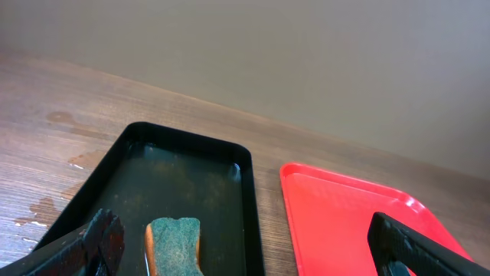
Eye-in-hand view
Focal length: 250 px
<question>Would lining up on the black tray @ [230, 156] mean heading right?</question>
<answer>No</answer>
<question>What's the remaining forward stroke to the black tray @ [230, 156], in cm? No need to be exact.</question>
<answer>The remaining forward travel before the fingers are even with the black tray @ [230, 156] is 27 centimeters.</answer>
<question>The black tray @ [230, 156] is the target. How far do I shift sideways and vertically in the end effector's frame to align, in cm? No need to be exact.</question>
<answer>The in-plane displacement from the gripper axis to the black tray @ [230, 156] amounts to 2 centimeters to the left and 13 centimeters down.</answer>
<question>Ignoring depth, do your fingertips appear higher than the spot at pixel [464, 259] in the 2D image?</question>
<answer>Yes.</answer>
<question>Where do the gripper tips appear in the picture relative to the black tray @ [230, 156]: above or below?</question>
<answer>The gripper tips appear below the black tray @ [230, 156] in the picture.</answer>
